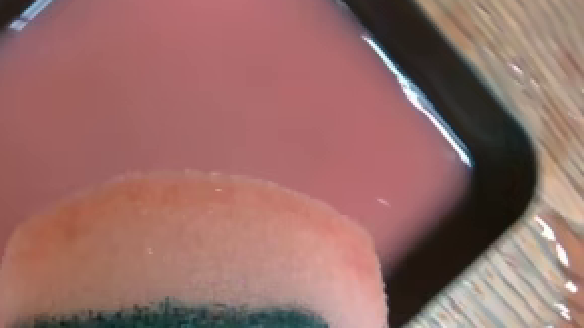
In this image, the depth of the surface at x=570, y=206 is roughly 0.301 m.
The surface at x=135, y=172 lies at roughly 0.251 m from the camera.
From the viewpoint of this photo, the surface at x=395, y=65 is 0.273 m away.
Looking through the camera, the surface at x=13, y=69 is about 0.238 m away.
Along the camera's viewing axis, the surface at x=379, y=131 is 0.274 m out.
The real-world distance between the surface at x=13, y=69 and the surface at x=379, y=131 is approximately 0.147 m.
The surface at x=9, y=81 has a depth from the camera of 0.238 m.
